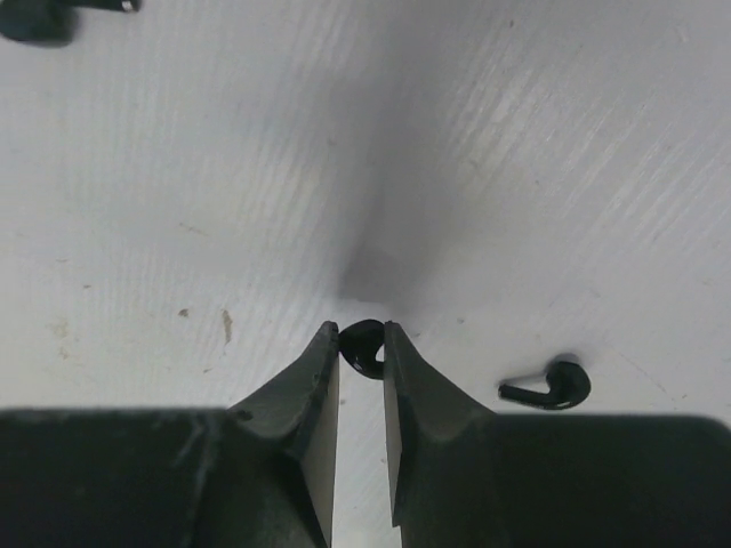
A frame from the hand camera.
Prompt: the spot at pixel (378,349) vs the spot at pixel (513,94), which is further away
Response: The spot at pixel (378,349)

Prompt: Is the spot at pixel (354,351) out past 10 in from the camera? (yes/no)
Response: No

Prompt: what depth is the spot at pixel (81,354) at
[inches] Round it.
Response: About 7 in

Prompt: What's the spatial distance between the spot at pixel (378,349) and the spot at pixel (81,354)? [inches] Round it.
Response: About 5 in

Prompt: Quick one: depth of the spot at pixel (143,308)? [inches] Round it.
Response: About 6 in

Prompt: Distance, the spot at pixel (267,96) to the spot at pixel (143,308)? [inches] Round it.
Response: About 4 in

